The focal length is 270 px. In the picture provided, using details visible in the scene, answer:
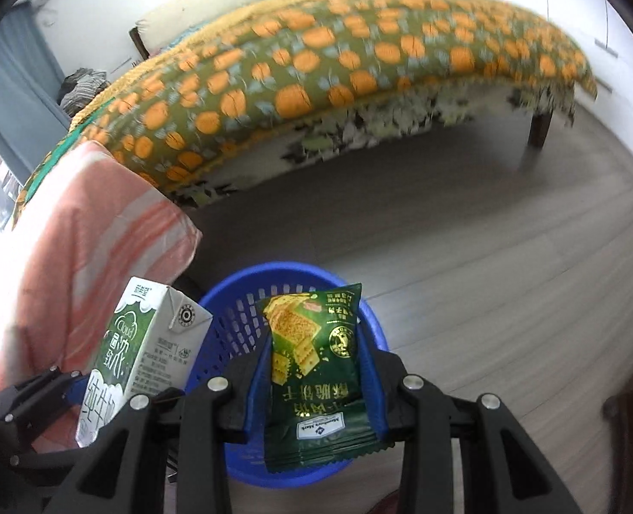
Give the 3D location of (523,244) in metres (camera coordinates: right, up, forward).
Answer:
(0.495, 0.037, 0.489)

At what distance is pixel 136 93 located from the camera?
347 mm

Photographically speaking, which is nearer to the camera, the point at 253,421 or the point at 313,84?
the point at 253,421

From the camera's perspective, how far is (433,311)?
48.0cm

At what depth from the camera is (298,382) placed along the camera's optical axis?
10.0 centimetres

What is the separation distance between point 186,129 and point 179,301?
1.153 feet

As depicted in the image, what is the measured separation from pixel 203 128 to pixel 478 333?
60.9 centimetres

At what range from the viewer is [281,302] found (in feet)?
0.398

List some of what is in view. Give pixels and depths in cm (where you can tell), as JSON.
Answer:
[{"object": "dark green cracker packet", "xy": [317, 373], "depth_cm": 10.1}, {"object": "dark bed leg", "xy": [538, 128]}, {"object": "blue basket", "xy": [244, 313], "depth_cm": 36.6}, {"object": "carton", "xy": [141, 351], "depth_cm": 9.8}]

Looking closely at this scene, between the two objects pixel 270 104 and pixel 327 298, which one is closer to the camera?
pixel 327 298

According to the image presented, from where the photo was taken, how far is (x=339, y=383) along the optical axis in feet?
0.322

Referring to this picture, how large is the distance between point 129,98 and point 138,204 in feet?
0.818

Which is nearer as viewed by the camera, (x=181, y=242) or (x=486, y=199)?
(x=181, y=242)

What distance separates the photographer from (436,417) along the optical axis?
0.058 m

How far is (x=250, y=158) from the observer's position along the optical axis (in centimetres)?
50.5

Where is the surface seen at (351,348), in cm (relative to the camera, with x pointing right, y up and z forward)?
(1.5, -3.8, 10.6)

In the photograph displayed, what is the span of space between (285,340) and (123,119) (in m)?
0.511

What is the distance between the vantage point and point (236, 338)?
0.378 m
